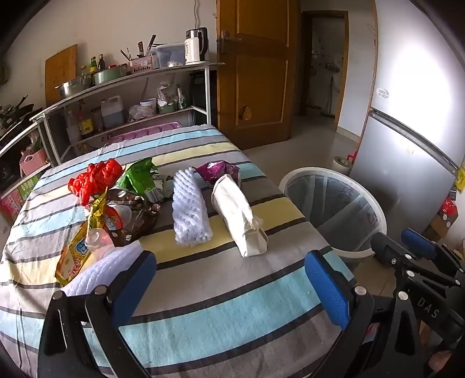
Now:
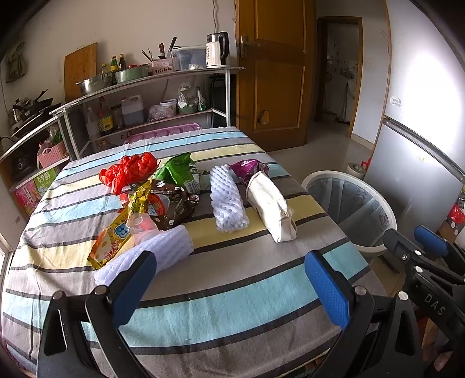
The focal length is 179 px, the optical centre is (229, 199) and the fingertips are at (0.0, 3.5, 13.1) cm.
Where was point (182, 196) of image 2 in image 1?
[143, 206]
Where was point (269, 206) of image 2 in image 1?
[233, 217]
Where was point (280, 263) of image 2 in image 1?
[246, 281]
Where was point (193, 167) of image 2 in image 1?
[155, 173]
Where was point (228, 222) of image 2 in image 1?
[189, 235]
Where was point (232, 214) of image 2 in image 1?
[191, 227]
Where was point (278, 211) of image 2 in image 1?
[242, 223]
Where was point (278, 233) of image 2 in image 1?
[244, 247]
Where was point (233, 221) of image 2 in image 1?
[194, 234]
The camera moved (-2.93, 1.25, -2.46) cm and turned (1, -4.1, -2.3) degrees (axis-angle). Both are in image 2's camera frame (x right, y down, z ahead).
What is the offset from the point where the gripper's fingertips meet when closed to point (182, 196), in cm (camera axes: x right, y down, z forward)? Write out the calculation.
In image 1: (143, 206)
Lens distortion: too large to triangulate
Depth by eye ≈ 23.5 cm
Right of the camera ≈ -6.4 cm
Down from the camera ≈ -0.5 cm
Offset = (right, down, depth) − fingertips = (-6.4, -0.5, 23.5) − (0.0, 3.5, 13.1) = (-6.4, -4.0, 10.4) cm
Between the fingers? no
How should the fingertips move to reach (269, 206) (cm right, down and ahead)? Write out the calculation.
In image 1: (233, 217)
Lens distortion: small
With the camera's turn undone = (233, 217) rotated by (-1, 4.1, 2.3) degrees = (245, 221)
Disparity in x = 245 − 269 = -24 px
Pixels from centre = 245 − 229 = 16 px
Depth = (focal length × move right − pixels from centre × move ahead) / disparity = (179 × (-2.93) − 16 × (-2.46)) / (-24) = (-524.47 − (-39.36)) / (-24) = -485.11 / (-24) = 20.2 cm
Right of the camera = (x − centre x) × depth / focal length = (269 − 229) × 20.2 / 179 = 4.5 cm
Down from the camera = (y − centre y) × depth / focal length = (206 − 199) × 20.2 / 179 = 0.8 cm
Offset = (right, down, depth) − fingertips = (4.5, 0.8, 20.2) − (0.0, 3.5, 13.1) = (4.5, -2.7, 7.1) cm
Between the fingers? no
